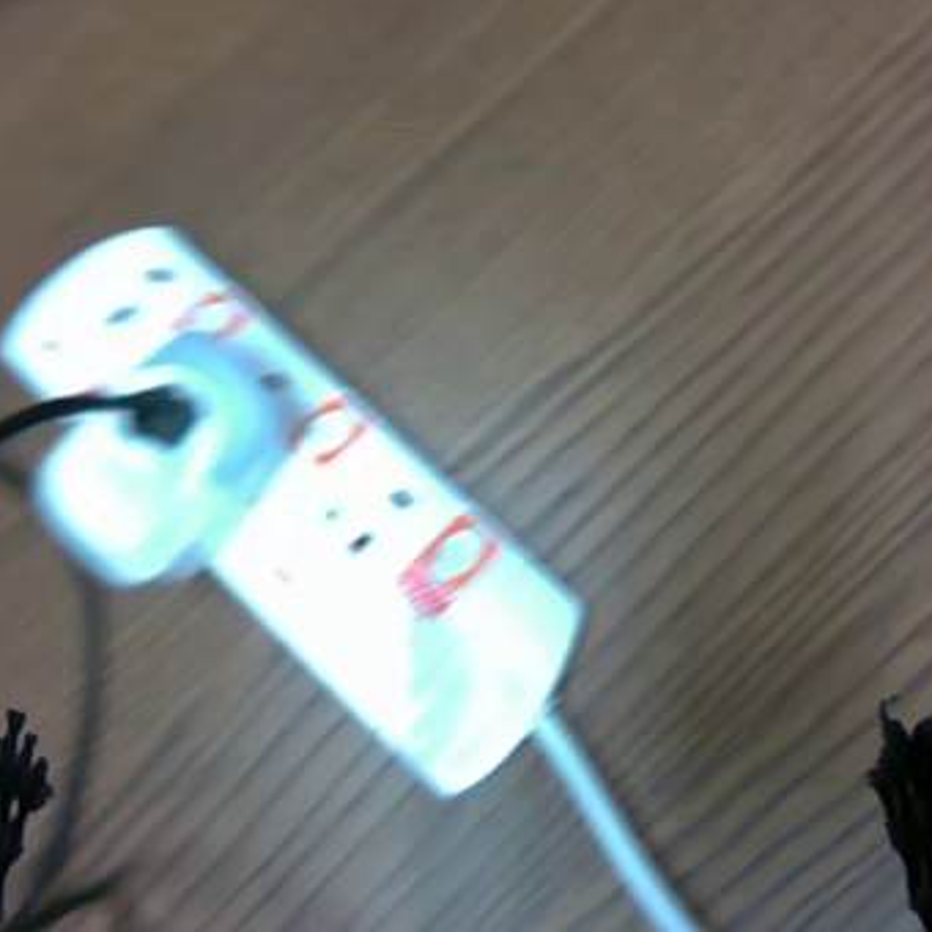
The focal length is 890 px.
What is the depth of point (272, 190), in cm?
31.3
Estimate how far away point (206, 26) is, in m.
0.329
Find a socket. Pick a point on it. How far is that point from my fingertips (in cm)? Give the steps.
Where the fingertips would meet: pixel (470, 762), depth ≈ 9.5 cm
Socket: pixel (354, 549), depth ≈ 26.1 cm
Forward = object depth − fingertip depth = 26.1 − 9.5 = 16.6 cm
Right of the fingertips ≈ -3.4 cm
Down from the fingertips ≈ -0.1 cm
Total distance = √(forward² + right² + down²) = √(16.6² + (-3.4)² + (-0.1)²) = 16.9 cm
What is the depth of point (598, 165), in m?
0.299
